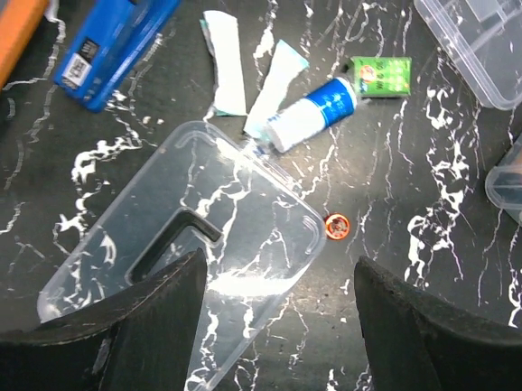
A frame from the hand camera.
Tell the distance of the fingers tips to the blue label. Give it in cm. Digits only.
20.2

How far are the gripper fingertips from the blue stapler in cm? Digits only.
22.8

